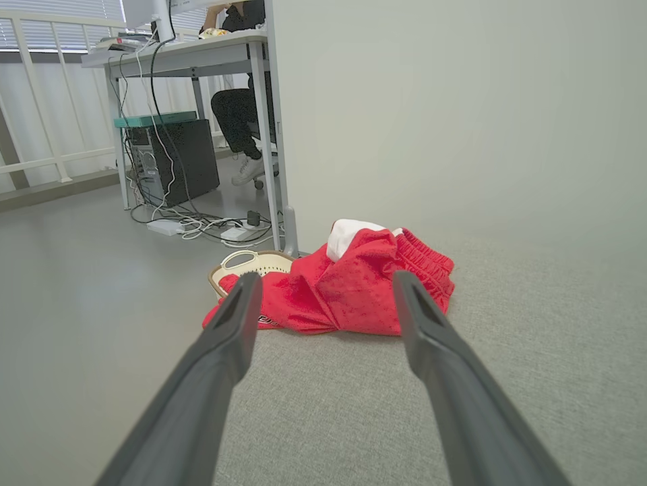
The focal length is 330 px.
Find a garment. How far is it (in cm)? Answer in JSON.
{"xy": [333, 295], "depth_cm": 30.6}
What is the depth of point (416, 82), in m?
0.79
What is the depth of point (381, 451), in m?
0.22
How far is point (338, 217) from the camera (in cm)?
106.4
